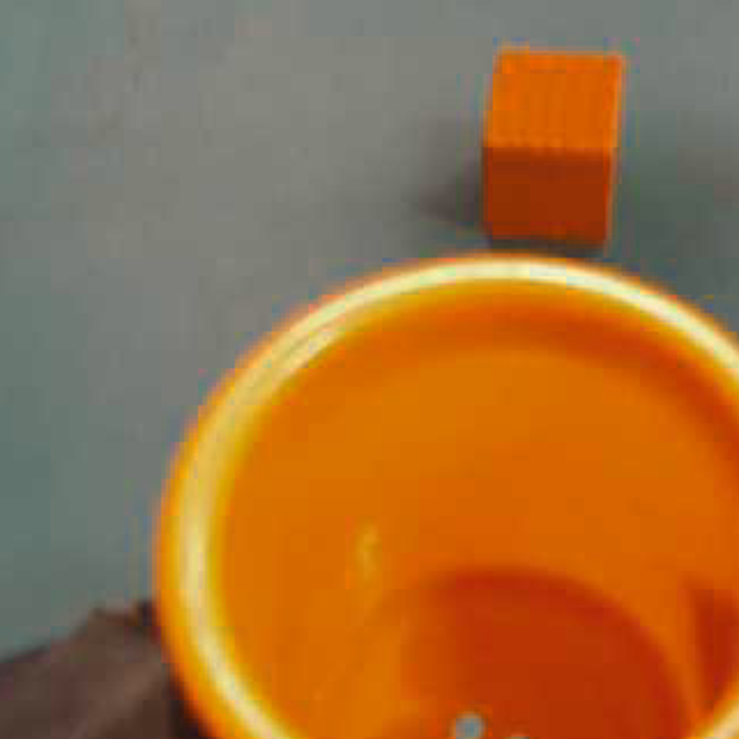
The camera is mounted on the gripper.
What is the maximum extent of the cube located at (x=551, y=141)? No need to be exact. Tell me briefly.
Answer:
Maybe 3 cm.
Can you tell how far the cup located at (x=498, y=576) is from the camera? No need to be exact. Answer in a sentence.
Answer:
Its depth is about 16 cm.
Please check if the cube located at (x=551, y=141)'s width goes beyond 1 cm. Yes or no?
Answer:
yes
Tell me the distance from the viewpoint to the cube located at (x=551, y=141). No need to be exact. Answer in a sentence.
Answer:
Its depth is about 26 cm.
